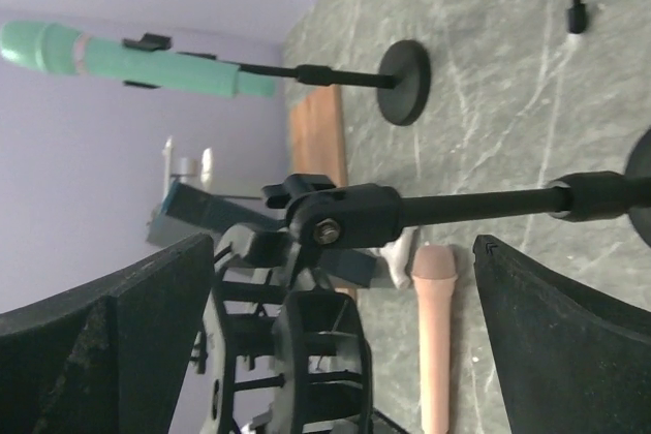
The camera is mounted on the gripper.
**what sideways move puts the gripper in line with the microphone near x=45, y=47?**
26.5 centimeters left

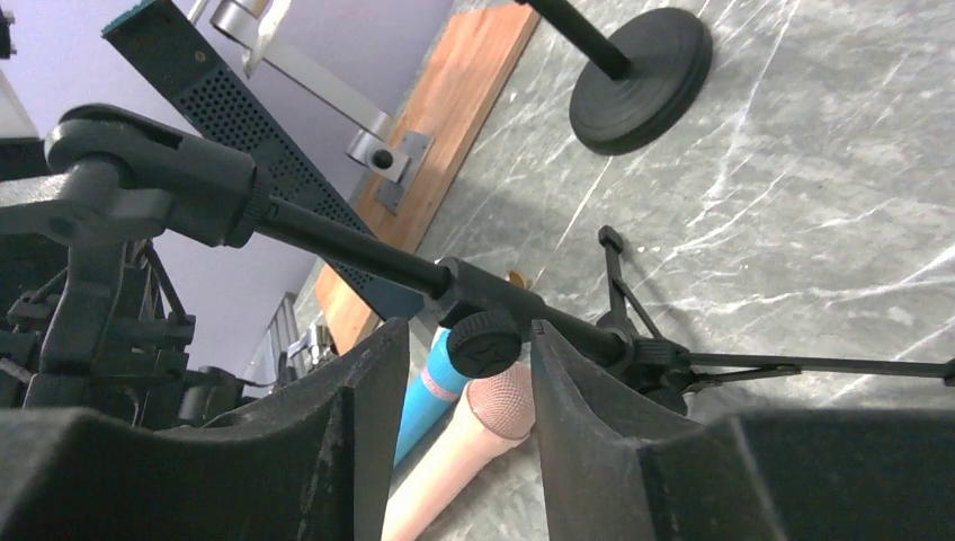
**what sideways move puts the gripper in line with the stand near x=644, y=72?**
11.0 centimeters right

